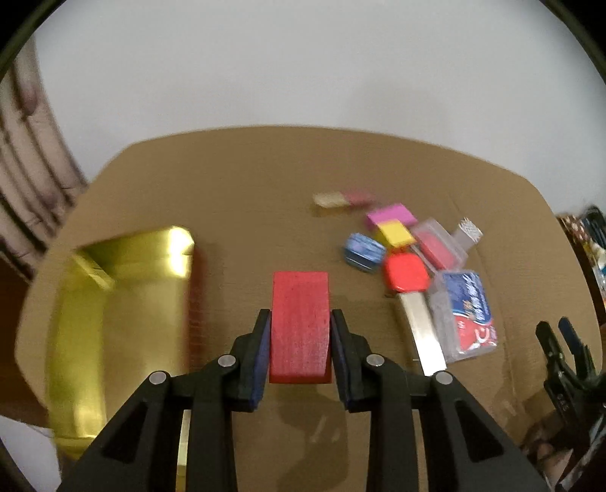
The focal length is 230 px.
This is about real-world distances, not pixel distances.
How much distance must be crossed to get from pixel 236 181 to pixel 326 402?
28.8 cm

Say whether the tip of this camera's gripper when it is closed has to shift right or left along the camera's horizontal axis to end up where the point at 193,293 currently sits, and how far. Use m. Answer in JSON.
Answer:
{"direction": "left", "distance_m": 0.103}

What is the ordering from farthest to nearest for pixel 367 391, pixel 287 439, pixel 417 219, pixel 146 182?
pixel 146 182 > pixel 417 219 > pixel 287 439 > pixel 367 391

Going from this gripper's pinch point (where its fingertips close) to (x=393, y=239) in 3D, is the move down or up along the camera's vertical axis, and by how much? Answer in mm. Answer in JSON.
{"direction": "up", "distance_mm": 52}

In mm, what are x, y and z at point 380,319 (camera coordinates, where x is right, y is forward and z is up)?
(72, 196, -56)

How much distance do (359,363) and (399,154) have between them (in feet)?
1.28

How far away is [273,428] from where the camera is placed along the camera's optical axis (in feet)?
0.47

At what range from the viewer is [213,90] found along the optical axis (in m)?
0.34

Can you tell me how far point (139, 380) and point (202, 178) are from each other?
28.1 cm

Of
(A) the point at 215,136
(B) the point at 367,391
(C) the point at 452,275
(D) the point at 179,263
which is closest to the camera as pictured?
(B) the point at 367,391

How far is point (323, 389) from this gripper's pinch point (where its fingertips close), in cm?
7.9

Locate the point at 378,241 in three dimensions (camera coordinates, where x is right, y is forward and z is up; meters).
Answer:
(0.080, 0.232, 0.016)

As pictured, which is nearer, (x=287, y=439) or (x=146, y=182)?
(x=287, y=439)

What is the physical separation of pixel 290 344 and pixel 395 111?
44.0cm

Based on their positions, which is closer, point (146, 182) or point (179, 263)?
point (179, 263)

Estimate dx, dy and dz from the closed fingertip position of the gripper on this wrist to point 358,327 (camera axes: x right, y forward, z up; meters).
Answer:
(0.051, 0.062, -0.026)

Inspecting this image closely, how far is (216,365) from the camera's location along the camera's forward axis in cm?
7.4

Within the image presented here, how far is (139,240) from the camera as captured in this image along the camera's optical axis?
7.76 inches

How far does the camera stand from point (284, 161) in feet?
1.09

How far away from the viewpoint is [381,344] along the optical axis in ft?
0.60

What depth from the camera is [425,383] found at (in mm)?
66

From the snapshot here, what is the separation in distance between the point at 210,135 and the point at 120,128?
27.6cm

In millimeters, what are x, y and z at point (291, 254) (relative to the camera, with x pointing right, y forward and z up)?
(-10, 235, 2)

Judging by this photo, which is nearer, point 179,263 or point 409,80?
point 179,263

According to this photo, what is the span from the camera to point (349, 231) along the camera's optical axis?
0.25 meters

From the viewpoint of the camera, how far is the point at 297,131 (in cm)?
39.2

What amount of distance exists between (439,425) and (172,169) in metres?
0.43
